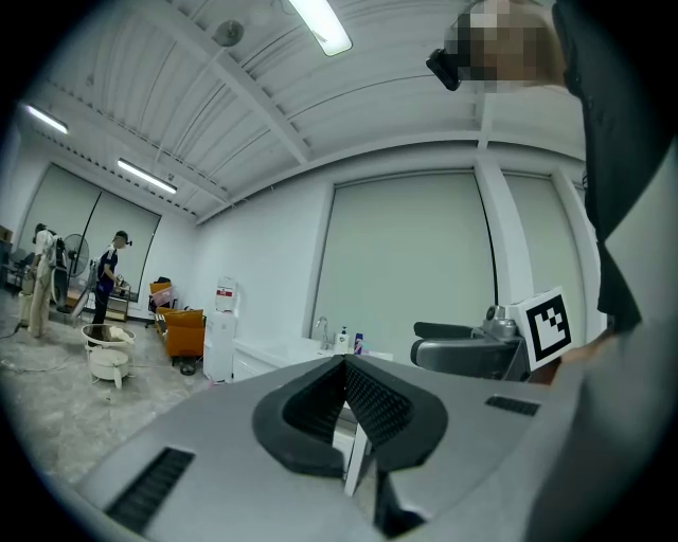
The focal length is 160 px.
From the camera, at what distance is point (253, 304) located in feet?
5.256

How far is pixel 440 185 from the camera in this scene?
1275mm

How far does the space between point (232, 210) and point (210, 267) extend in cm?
110.6

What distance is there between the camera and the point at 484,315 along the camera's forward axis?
907 mm

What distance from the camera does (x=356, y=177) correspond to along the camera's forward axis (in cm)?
160.5

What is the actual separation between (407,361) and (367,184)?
172.3cm

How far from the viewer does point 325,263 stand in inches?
60.72

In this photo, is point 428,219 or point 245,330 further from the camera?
point 245,330

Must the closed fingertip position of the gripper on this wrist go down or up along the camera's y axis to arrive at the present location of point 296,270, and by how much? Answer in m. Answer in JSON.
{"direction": "up", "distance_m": 0.063}

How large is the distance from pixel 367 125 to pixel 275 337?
219.1 cm

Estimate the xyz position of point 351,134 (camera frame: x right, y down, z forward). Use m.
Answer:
(0.104, -1.421, 1.359)

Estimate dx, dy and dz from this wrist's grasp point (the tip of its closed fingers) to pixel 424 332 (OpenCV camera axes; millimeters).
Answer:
(130, 49, 128)

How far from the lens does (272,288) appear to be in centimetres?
153.5

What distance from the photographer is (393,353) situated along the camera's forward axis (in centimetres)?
109.9

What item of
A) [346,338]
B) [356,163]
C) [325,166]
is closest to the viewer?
[346,338]

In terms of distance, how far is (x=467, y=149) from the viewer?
1.032 metres

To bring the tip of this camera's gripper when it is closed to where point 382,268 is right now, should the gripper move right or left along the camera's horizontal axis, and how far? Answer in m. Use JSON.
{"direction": "right", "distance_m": 0.341}

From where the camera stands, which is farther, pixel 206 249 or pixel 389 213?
pixel 206 249

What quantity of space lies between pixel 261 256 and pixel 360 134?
1726 millimetres

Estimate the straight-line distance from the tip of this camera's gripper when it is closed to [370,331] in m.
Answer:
1.202

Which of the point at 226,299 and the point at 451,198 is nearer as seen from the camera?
the point at 451,198

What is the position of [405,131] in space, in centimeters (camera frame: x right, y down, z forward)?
(60.2, -131.7, 115.7)

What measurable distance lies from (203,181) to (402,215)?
299.7 centimetres

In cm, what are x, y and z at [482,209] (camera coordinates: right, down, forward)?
(123.4, -54.7, 107.2)

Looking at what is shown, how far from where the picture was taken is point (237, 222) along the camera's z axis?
224.5cm

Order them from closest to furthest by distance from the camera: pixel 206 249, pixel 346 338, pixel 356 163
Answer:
pixel 346 338 < pixel 356 163 < pixel 206 249

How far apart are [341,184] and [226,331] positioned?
214.7 cm
